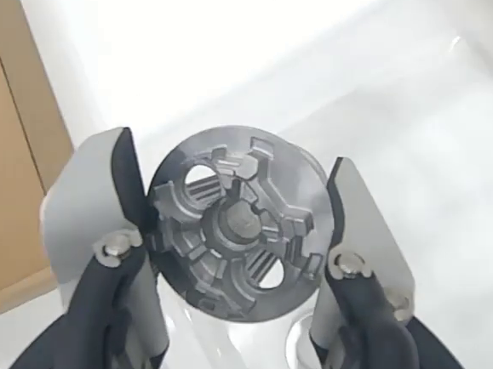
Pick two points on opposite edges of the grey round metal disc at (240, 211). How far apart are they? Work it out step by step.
True size ≈ 5.8 cm
Edges: (240, 126), (240, 322)
Size in pixels = 322 − 126 = 196 px
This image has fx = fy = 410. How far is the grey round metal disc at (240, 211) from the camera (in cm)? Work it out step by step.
Distance = focal length × true size / size in pixels = 410 × 5.8 / 196 = 12.1 cm
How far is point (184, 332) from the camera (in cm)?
27.7
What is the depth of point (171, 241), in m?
0.124
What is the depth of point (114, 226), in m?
0.109
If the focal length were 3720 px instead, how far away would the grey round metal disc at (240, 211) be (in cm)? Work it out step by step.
Distance = focal length × true size / size in pixels = 3720 × 5.8 / 196 = 110.1 cm
